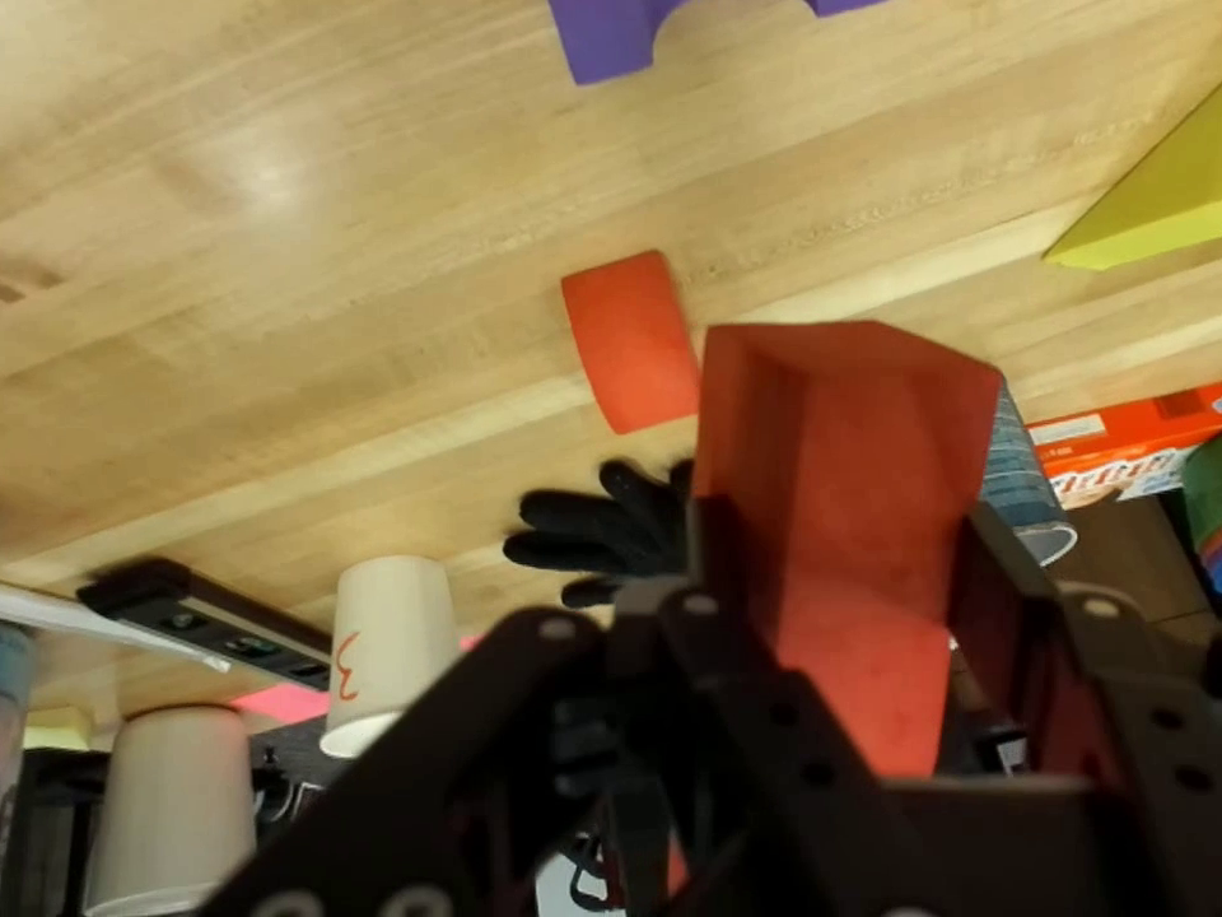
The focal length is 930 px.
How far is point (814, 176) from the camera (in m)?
0.305
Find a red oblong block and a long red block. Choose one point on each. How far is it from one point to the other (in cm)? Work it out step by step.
Red oblong block: pixel (629, 329), depth ≈ 31.8 cm
Long red block: pixel (844, 405), depth ≈ 14.1 cm
Gap across the image ≈ 5.5 cm
Depth gap = 31.8 - 14.1 = 17.7 cm
Distance = √(gap across the image² + depth gap²) = √(5.5² + 17.7²) = 18.5 cm
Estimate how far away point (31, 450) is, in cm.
34.1
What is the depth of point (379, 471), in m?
0.408
